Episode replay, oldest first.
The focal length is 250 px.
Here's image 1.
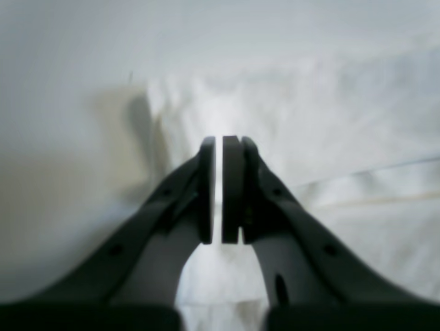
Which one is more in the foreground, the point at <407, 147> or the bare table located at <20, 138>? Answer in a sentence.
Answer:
The point at <407, 147> is nearer the lens.
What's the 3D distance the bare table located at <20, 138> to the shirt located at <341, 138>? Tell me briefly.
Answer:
approx 22.9 cm
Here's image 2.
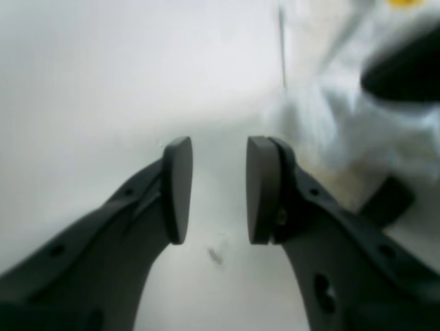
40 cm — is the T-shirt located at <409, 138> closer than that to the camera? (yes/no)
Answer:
Yes.
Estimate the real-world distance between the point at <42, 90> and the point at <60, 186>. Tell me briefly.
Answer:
roughly 9.5 cm
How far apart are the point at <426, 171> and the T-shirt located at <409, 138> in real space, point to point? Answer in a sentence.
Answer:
They're about 2.9 cm apart.
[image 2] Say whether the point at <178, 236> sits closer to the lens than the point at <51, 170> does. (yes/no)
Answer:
Yes.
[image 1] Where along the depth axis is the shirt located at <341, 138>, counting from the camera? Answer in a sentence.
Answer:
It's roughly 15.7 cm from the lens.
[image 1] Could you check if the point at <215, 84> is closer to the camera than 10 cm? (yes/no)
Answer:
No.
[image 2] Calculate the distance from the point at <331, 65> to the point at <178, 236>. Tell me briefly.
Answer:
Somewhere around 20.0 cm.
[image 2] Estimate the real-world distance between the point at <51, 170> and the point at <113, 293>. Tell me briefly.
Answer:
Approximately 19.7 cm.
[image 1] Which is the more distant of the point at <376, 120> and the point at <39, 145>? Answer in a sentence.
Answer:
It's the point at <39, 145>.
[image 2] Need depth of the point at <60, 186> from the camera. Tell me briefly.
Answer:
Somewhere near 21.8 cm.
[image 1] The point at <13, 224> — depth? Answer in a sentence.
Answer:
I'd estimate 18.4 cm.
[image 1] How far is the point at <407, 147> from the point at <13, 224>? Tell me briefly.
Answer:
27.5 cm or so.
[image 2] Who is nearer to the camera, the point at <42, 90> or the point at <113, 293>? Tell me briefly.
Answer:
Going with the point at <113, 293>.
